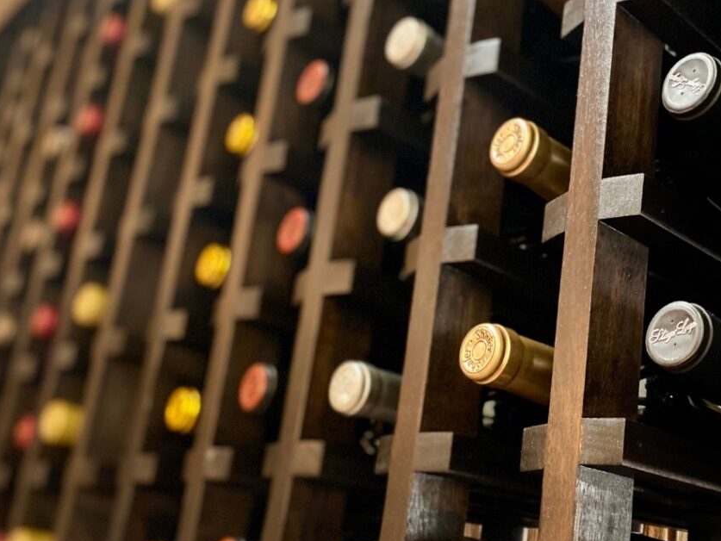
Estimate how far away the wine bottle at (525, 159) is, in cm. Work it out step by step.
Edge pixels: (491, 139), (569, 182)
Actual size ≈ 5.6 cm
Size in pixels = √((569 − 491)² + (182 − 139)²) = 89 px
Focal length ≈ 950 px
Distance = focal length × actual size / size in pixels = 950 × 5.6 / 89 = 59.8 cm
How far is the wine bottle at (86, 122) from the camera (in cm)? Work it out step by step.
Edge pixels: (88, 103), (88, 138)
Actual size ≈ 4.7 cm
Size in pixels = 138 − 103 = 35 px
Distance = focal length × actual size / size in pixels = 950 × 4.7 / 35 = 127.6 cm
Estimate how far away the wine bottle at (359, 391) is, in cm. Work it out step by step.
Edge pixels: (328, 384), (399, 394)
Actual size ≈ 5.1 cm
Size in pixels = √((399 − 328)² + (394 − 384)²) = 72 px
Distance = focal length × actual size / size in pixels = 950 × 5.1 / 72 = 67.3 cm
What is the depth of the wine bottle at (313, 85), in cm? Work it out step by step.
Edge pixels: (314, 59), (313, 104)
Actual size ≈ 4.0 cm
Size in pixels = √((314 − 313)² + (104 − 59)²) = 45 px
Distance = focal length × actual size / size in pixels = 950 × 4.0 / 45 = 84.4 cm
